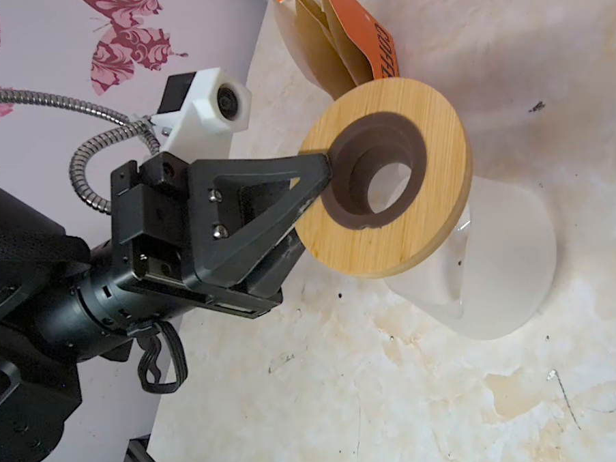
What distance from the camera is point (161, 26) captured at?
2.546 feet

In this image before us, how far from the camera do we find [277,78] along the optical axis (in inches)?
26.91

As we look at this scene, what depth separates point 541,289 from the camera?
0.851ft

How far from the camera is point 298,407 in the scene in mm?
456

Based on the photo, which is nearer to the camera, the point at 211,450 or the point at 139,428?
the point at 211,450

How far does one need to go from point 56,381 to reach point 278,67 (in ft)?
1.634

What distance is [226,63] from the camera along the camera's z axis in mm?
831

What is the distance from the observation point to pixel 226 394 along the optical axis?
573mm

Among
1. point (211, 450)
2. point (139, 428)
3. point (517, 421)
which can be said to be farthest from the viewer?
point (139, 428)

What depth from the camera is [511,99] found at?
33.5cm

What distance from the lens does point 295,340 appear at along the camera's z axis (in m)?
0.487

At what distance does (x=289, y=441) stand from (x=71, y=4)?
2.011ft

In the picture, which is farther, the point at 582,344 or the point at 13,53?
the point at 13,53

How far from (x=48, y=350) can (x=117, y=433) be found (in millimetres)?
518

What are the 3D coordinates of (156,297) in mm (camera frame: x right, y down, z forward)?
(-73, 33, 261)

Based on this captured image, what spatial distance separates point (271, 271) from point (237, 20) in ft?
2.193

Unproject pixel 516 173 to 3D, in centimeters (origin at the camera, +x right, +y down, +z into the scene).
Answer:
(15.4, -4.0, 31.3)
